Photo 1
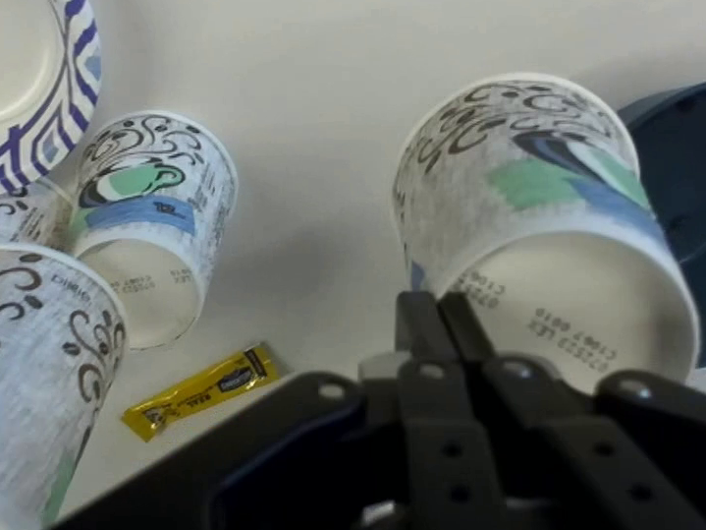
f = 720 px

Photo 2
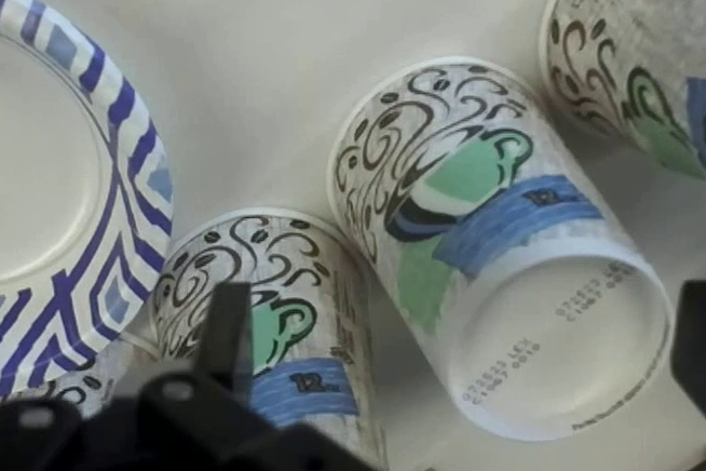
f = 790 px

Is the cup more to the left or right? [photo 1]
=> Left
